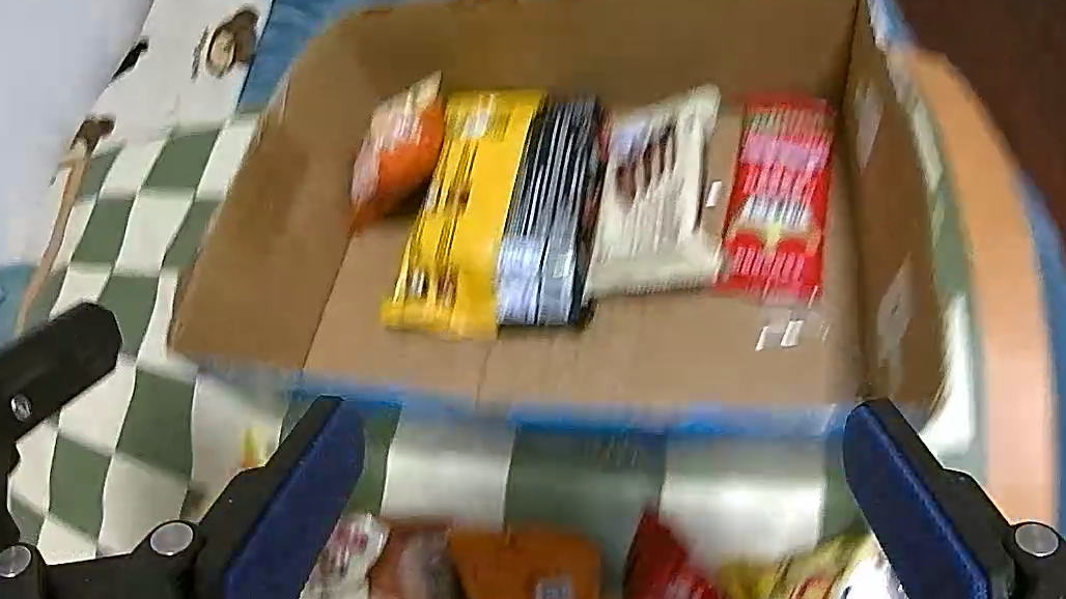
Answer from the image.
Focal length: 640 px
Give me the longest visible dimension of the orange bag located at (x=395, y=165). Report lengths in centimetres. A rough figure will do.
9 cm.
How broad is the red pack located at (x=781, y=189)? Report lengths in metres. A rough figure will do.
0.05 m.
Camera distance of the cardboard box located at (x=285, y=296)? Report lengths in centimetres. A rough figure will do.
34 cm.
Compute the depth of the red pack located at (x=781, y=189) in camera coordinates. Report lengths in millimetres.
352 mm.
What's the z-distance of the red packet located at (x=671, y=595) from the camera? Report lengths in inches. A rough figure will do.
10 in.
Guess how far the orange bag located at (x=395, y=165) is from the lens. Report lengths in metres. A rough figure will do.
0.36 m.
